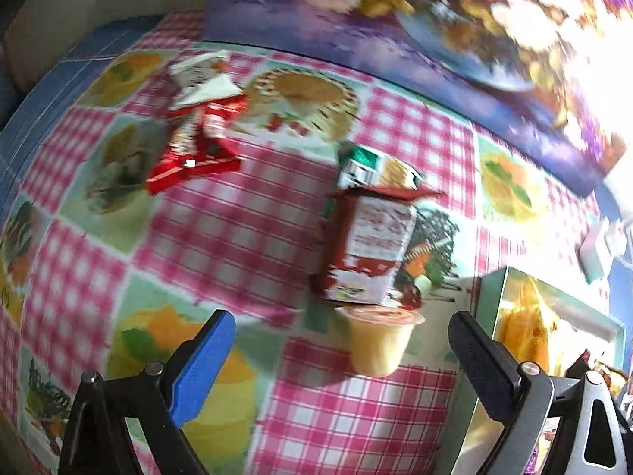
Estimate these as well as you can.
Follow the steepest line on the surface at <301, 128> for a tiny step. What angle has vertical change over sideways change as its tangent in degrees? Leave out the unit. 1
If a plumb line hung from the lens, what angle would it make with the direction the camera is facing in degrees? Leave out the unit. 21
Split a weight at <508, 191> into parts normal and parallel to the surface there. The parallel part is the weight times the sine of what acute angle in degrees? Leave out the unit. 0
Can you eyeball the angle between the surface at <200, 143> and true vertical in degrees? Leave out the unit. 42
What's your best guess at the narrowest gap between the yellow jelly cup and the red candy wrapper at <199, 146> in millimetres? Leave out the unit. 105
